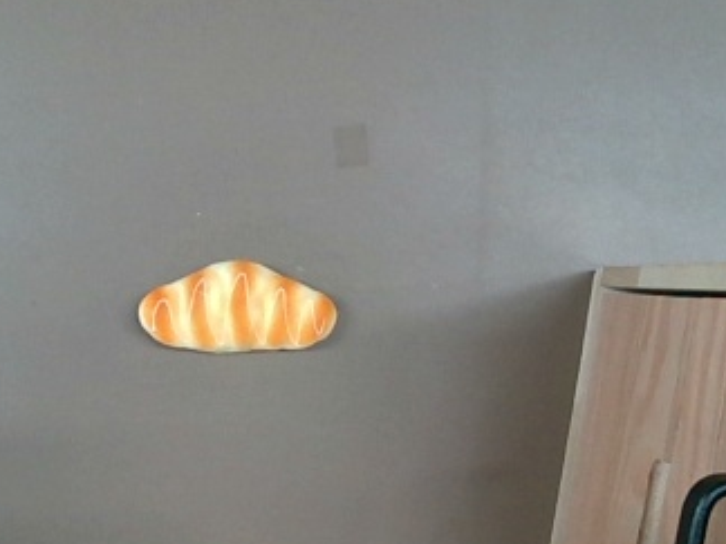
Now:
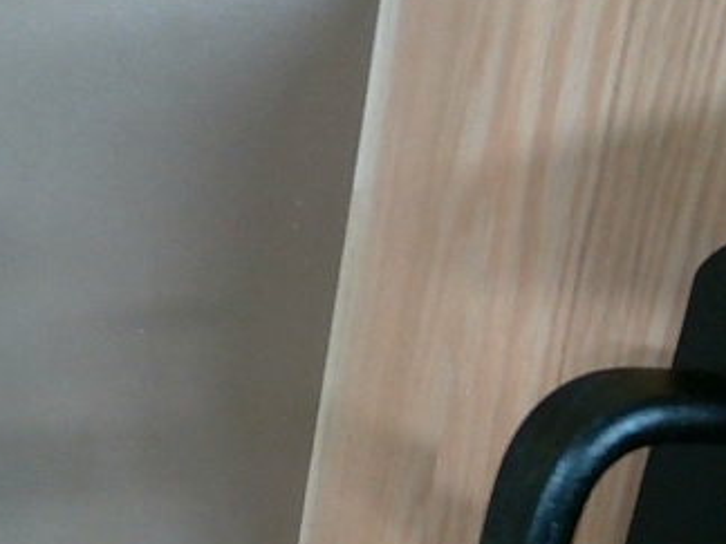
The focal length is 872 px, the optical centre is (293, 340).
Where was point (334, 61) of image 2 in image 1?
[564, 328]
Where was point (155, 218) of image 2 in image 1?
[459, 413]
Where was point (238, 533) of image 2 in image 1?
out of view
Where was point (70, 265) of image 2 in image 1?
[410, 438]
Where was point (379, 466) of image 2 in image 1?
out of view
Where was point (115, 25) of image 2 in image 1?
[444, 310]
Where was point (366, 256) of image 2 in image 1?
[583, 439]
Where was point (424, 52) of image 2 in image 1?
[617, 329]
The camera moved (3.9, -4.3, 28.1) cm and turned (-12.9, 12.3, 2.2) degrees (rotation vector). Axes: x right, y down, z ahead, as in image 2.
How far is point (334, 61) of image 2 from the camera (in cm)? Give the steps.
In image 1: (564, 328)
Lens distortion: small
Without the rotation = (564, 328) rotated by (12.9, -12.3, -2.2) degrees = (369, 125)
Disparity in y = 125 − 61 = 64 px
Pixels from centre = 125 − 340 = -215 px
Depth = (focal length × move down − pixels from centre × move ahead) ÷ disparity = (872 × (-4.3) − (-215) × 28.1) ÷ 64 = (-3749.6 − (-6041.5)) ÷ 64 = 2291.9 ÷ 64 = 35.8 cm
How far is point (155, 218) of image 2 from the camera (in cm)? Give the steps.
In image 1: (459, 413)
Lens distortion: small
Without the rotation = (459, 413) rotated by (12.9, -12.3, -2.2) degrees = (268, 213)
Disparity in x = 268 − 155 = 113 px
Pixels from centre = 268 − 293 = -25 px
Depth = (focal length × move right − pixels from centre × move ahead) ÷ disparity = (872 × 3.9 − (-25) × 28.1) ÷ 113 = (3400.8 − (-702.5)) ÷ 113 = 4103.3 ÷ 113 = 36.3 cm
